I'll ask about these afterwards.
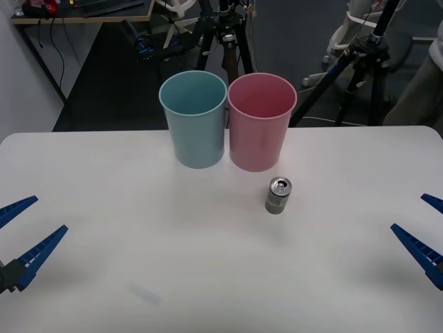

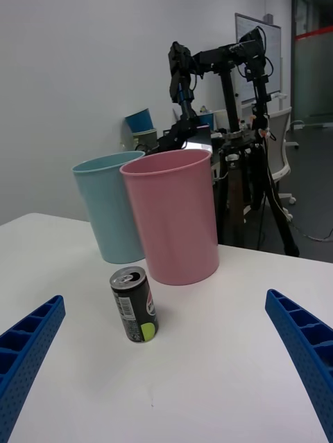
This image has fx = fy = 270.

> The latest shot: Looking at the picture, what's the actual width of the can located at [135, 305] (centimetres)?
approx. 5.1 centimetres
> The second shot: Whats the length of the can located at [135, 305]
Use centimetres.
approx. 11.4 centimetres
